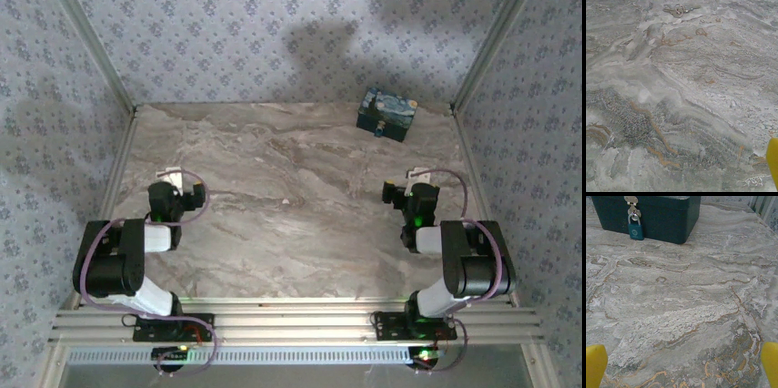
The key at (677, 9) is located 215 mm from the end effector's fingertips.
